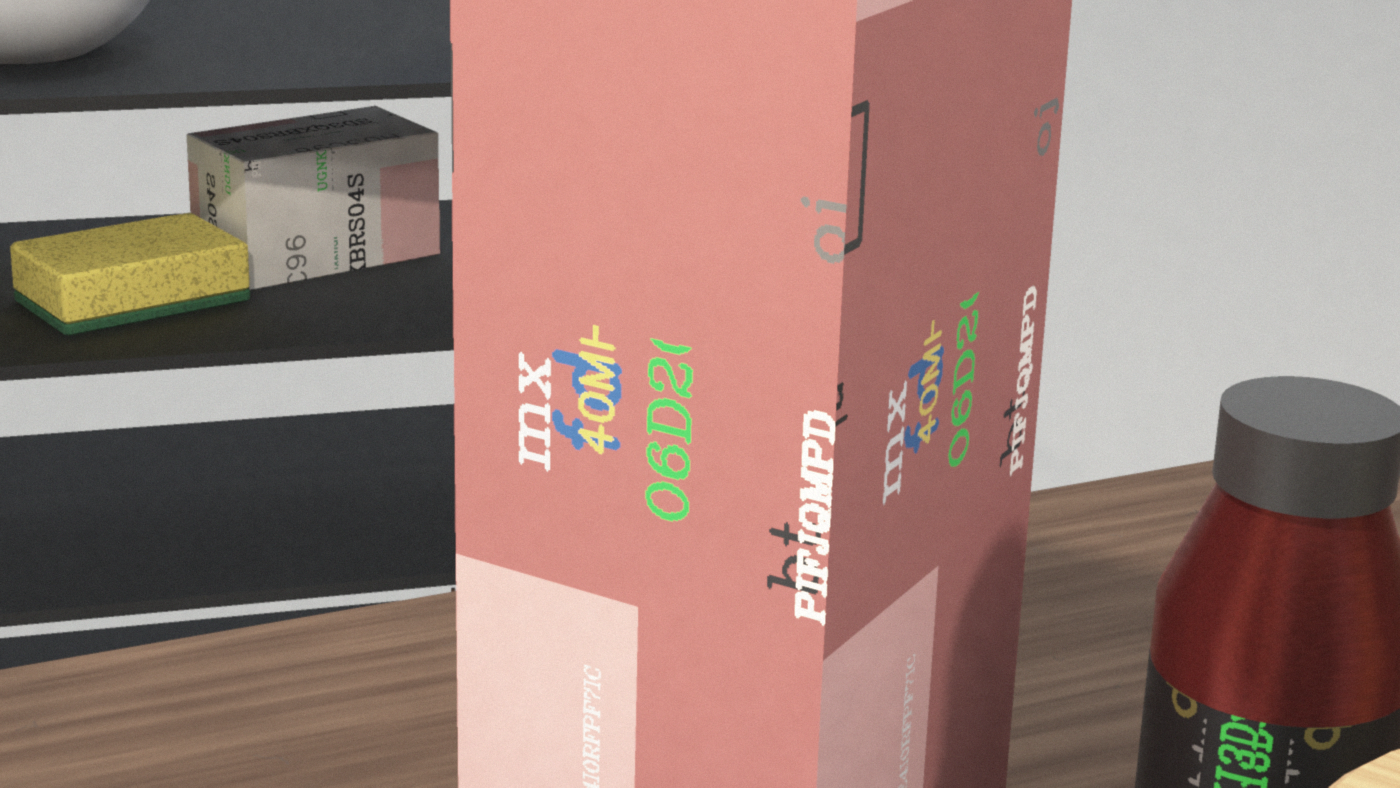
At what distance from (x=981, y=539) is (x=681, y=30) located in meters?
0.116

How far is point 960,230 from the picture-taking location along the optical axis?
0.377m

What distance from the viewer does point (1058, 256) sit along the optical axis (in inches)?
128.14

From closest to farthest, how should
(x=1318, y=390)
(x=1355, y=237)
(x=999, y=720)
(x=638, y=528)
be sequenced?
(x=638, y=528)
(x=1318, y=390)
(x=999, y=720)
(x=1355, y=237)

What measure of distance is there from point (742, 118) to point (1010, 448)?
0.328ft

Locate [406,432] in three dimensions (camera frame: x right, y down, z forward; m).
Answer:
(-0.184, 0.024, 1.501)

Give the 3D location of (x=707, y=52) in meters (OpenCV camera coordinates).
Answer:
(0.001, -0.049, 0.344)

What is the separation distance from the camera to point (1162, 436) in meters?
2.654

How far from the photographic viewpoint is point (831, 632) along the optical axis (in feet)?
1.201

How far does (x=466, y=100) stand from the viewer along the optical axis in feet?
1.209

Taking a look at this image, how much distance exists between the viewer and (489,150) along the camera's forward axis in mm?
369

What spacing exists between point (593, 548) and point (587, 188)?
0.059 meters

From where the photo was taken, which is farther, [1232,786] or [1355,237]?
[1355,237]

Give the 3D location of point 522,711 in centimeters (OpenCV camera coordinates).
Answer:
(-3.0, 5.3, 40.1)

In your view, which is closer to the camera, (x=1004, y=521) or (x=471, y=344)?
(x=471, y=344)

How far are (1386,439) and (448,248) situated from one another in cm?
105.9

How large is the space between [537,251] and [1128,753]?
215 millimetres

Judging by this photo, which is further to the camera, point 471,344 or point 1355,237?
point 1355,237

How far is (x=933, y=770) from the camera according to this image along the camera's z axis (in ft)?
1.367

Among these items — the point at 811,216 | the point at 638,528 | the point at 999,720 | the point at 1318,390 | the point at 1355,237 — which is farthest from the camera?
the point at 1355,237

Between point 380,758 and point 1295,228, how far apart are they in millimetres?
3055

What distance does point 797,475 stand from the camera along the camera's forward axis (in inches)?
14.08

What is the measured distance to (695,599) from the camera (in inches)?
14.75
